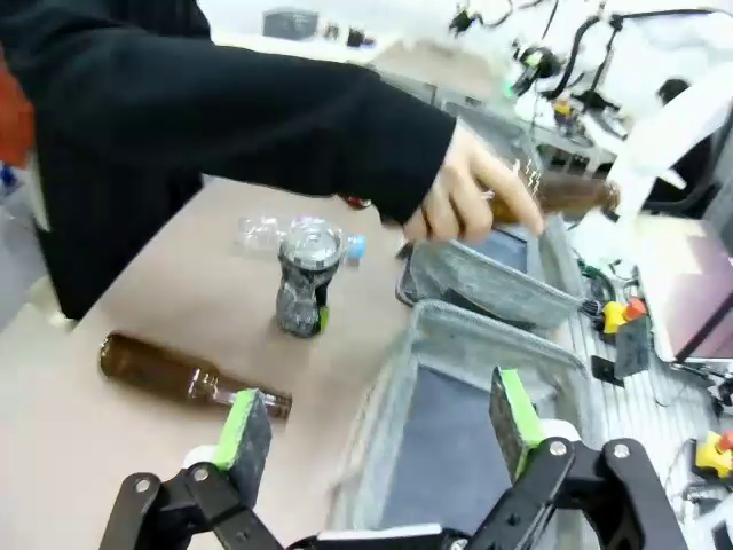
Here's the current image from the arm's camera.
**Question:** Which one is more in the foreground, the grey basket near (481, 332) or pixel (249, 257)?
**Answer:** the grey basket near (481, 332)

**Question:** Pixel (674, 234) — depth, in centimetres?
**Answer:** 101.9 centimetres

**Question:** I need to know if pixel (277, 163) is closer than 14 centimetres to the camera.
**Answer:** no

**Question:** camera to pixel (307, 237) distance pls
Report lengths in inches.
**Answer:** 15.3 inches

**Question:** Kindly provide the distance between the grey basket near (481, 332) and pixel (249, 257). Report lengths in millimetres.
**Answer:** 312 millimetres

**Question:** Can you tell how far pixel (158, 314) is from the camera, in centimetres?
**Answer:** 44.2 centimetres

